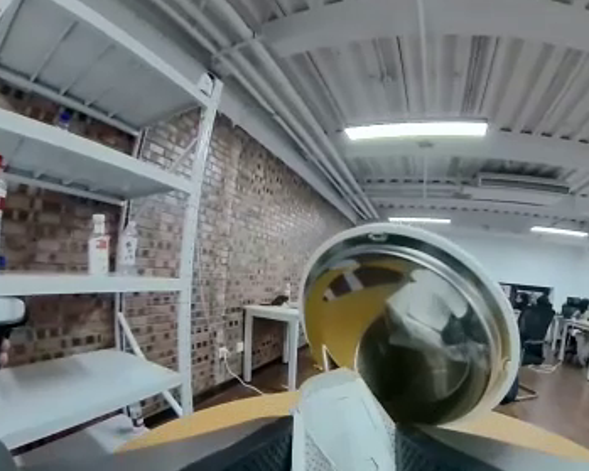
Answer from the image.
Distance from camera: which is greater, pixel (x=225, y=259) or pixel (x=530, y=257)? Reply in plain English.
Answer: I'd go with pixel (x=530, y=257).
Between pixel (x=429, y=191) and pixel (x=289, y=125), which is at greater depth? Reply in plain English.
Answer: Pixel (x=429, y=191) is farther.
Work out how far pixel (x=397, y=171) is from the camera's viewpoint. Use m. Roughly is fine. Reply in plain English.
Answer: 3.8 metres, roughly.
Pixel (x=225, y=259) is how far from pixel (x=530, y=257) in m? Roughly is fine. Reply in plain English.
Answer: roughly 4.9 metres
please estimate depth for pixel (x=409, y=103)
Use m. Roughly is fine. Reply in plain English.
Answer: Looks like 2.4 metres.
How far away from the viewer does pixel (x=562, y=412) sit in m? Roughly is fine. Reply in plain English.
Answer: Its depth is about 1.1 metres.
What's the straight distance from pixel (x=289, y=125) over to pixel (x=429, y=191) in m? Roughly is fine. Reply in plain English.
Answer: roughly 2.6 metres
